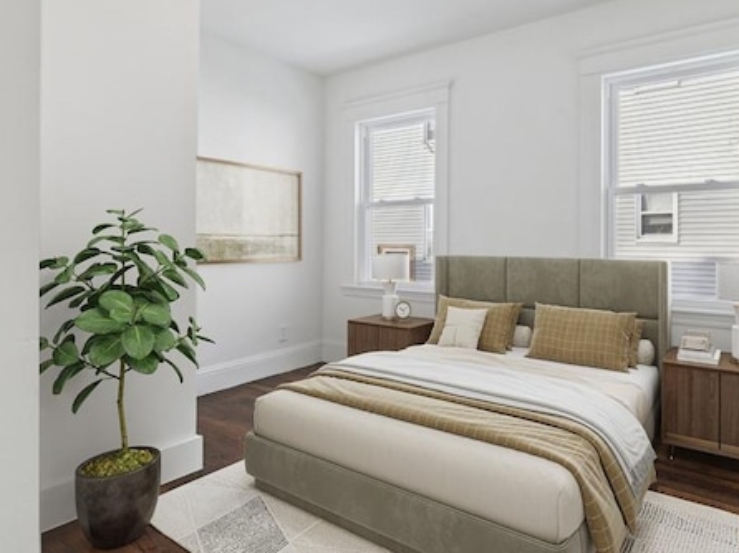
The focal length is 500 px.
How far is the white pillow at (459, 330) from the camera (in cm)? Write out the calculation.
Edge pixels: (437, 344), (487, 309)
Actual size: about 42.7 cm
Size in the image = sqrt((487 - 437)^2 + (344 - 309)^2) = 61 px
Distance = focal length * actual size / size in the image = 500 * 42.7 / 61 = 350.0 cm
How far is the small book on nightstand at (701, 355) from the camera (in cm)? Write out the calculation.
Edge pixels: (677, 356), (720, 357)
Actual size: about 25.1 cm
Size in the image = sqrt((720 - 677)^2 + (357 - 356)^2) = 43 px
Distance = focal length * actual size / size in the image = 500 * 25.1 / 43 = 291.9 cm
